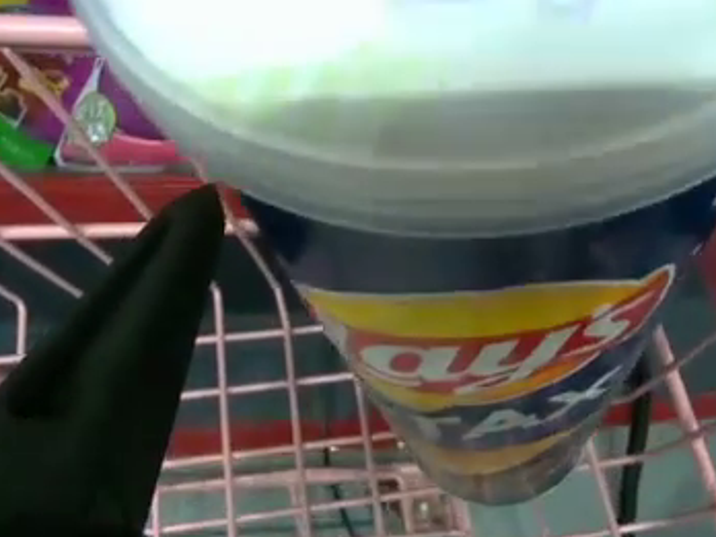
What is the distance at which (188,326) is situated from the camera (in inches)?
4.66

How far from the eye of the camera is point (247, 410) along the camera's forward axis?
810mm

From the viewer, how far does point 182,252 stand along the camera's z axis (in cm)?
11.7

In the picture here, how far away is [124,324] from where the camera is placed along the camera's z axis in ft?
0.331

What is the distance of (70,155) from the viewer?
0.403 m
